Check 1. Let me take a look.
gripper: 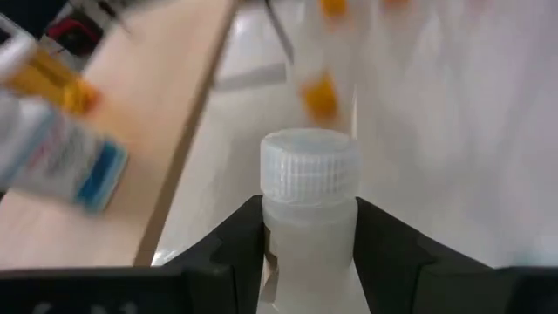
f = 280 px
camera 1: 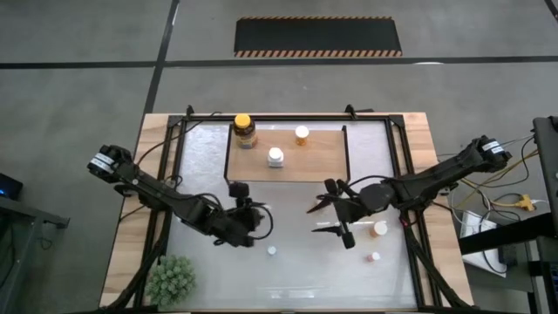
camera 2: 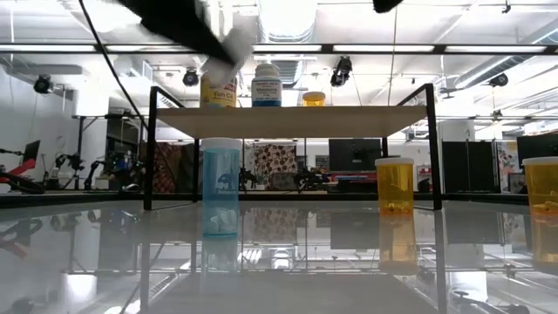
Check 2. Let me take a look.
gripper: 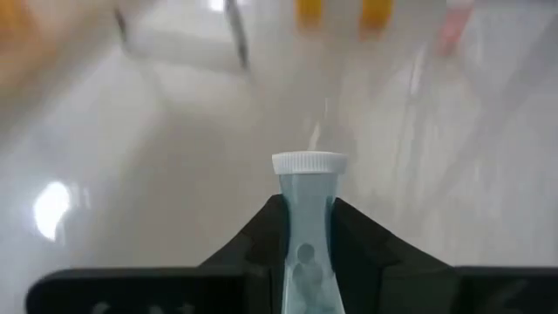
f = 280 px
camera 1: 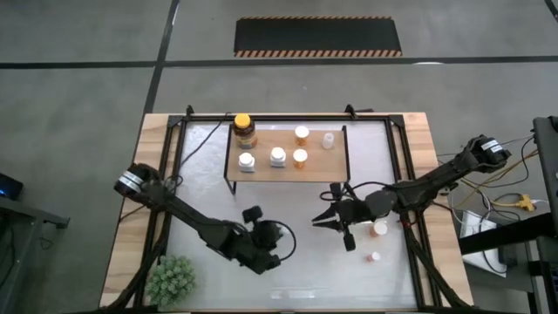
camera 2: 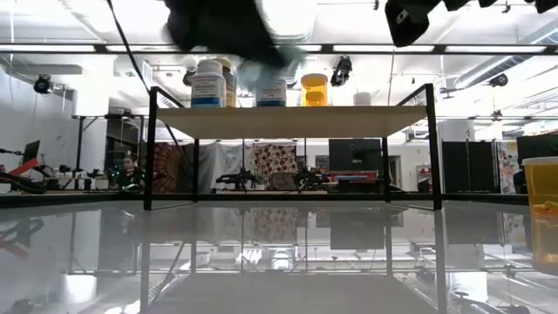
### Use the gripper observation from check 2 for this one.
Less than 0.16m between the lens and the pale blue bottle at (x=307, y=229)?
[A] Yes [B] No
A

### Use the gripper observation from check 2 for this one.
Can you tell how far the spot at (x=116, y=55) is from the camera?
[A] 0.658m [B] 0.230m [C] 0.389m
C

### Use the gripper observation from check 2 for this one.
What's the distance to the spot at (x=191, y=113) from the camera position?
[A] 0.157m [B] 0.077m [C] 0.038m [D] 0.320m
D

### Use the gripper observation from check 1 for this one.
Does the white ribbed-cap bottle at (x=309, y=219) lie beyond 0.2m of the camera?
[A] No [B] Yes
A

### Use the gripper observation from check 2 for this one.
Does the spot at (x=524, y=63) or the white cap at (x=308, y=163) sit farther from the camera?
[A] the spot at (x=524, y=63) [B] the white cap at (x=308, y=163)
A

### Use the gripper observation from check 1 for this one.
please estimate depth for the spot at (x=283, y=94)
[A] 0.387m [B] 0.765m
A

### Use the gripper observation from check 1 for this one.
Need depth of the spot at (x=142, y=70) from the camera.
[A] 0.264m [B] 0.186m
A

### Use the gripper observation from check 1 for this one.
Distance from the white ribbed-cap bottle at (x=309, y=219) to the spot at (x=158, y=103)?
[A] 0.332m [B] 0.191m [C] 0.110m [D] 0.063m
B

